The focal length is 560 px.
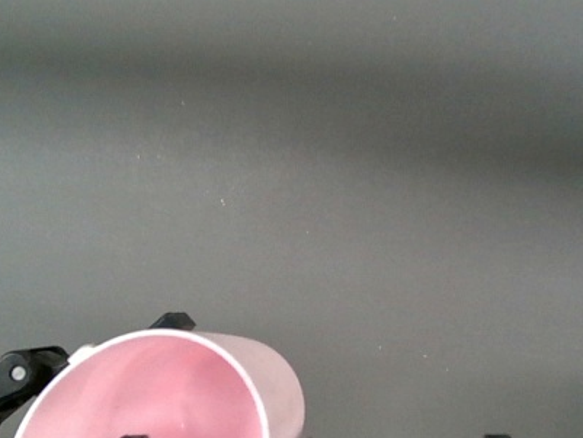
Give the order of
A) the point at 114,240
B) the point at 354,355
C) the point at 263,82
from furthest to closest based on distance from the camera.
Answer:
the point at 114,240, the point at 263,82, the point at 354,355

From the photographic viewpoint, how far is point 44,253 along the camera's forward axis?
2.076ft

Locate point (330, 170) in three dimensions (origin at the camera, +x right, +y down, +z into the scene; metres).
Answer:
(0.038, -0.045, 0.541)

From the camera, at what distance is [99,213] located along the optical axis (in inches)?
24.18

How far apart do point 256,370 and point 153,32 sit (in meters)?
0.511

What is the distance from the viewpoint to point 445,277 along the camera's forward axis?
0.506 meters

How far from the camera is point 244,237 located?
1.854ft

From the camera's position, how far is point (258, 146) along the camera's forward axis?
1.851 feet

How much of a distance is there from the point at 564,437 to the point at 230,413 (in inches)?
15.22

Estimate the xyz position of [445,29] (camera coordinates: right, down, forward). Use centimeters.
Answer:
(14.1, -17.2, 51.4)

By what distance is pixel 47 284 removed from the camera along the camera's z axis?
631 millimetres

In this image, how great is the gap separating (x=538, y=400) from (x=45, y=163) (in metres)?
0.556

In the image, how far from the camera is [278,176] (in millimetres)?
557

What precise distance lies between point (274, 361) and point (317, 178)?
356mm

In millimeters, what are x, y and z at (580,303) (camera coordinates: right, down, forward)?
(255, 74, 470)

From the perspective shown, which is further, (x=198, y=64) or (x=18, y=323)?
(x=18, y=323)

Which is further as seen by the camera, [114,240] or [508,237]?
[114,240]

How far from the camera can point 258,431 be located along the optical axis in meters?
0.211

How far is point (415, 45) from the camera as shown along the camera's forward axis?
0.522 meters

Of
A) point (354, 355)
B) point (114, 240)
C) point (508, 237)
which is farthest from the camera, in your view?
point (114, 240)

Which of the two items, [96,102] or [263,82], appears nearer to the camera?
[263,82]

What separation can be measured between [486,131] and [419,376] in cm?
23.3

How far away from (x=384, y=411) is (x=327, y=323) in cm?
9.9
